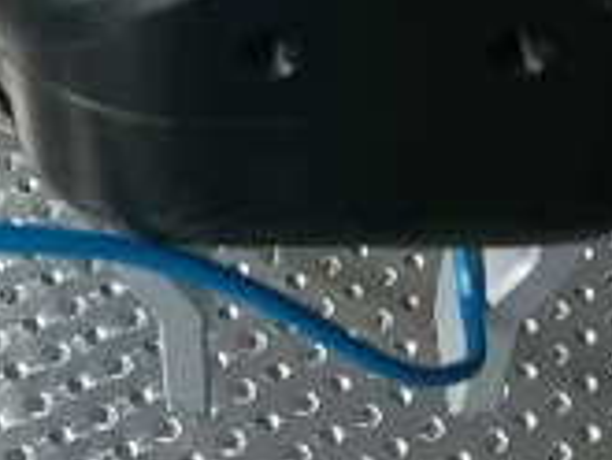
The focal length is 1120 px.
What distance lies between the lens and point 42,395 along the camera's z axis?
1.111ft

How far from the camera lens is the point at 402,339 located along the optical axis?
374 millimetres

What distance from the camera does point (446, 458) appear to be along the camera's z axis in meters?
0.34

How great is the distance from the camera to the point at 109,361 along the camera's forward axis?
351mm

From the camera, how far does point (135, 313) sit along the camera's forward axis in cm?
36.7

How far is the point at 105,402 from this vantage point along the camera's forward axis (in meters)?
0.34

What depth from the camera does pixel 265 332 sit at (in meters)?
0.37

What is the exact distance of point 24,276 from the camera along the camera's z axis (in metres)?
0.37
